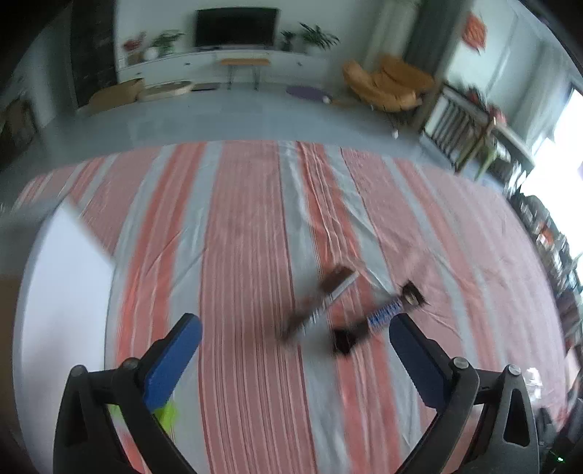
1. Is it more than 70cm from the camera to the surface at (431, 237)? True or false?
false
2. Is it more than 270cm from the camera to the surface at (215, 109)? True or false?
false
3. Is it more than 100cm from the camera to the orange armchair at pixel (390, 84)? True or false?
true
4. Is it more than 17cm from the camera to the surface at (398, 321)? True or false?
false
